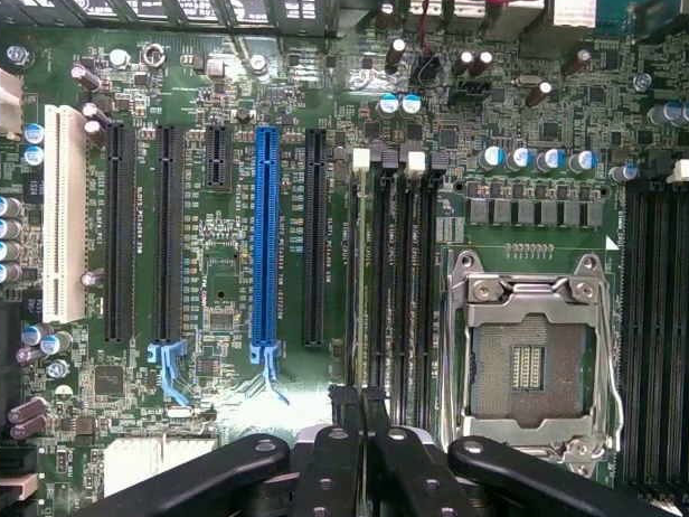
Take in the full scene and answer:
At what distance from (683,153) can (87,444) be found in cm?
29.5

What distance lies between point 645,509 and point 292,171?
160 mm

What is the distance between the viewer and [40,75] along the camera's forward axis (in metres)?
0.185

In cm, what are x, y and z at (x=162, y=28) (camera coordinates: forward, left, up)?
(18.8, 7.8, 9.9)

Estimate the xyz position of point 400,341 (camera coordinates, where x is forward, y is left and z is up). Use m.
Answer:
(0.194, -0.025, -0.037)

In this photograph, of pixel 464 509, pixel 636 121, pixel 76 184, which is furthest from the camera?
pixel 636 121

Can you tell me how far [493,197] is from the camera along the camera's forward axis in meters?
0.197

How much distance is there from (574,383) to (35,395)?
23.9 cm

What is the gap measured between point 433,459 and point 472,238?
119 millimetres

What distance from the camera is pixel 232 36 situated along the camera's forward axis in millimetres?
190

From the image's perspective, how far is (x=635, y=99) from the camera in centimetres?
20.1

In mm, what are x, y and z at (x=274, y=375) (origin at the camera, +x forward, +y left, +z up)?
(182, 29, -48)

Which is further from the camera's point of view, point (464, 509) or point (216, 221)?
point (216, 221)

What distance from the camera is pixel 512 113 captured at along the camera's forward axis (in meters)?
0.198

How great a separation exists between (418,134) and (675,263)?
13.0 centimetres

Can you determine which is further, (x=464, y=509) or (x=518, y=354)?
(x=518, y=354)

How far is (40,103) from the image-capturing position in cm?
18.6

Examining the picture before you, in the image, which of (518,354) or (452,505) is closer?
(452,505)

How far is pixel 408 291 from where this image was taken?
19.4 centimetres

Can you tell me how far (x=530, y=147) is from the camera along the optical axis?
0.198 meters

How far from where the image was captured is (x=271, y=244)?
187 millimetres

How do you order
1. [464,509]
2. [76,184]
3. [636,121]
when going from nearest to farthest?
1. [464,509]
2. [76,184]
3. [636,121]

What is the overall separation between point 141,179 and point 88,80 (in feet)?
0.146
